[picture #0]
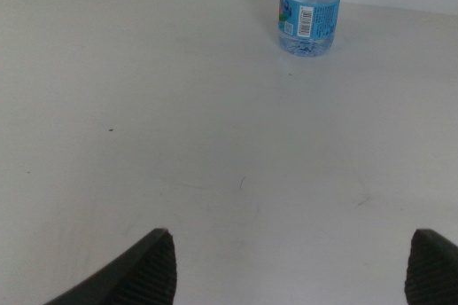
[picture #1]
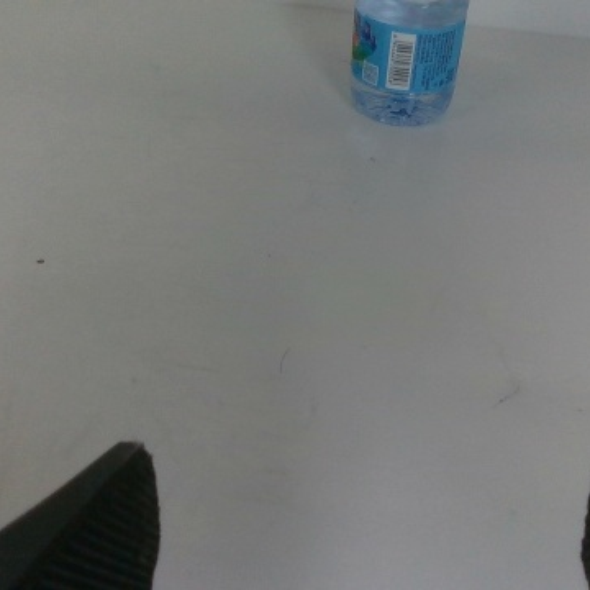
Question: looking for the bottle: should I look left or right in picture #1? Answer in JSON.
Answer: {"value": "right"}

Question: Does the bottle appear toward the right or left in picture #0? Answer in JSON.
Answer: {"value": "right"}

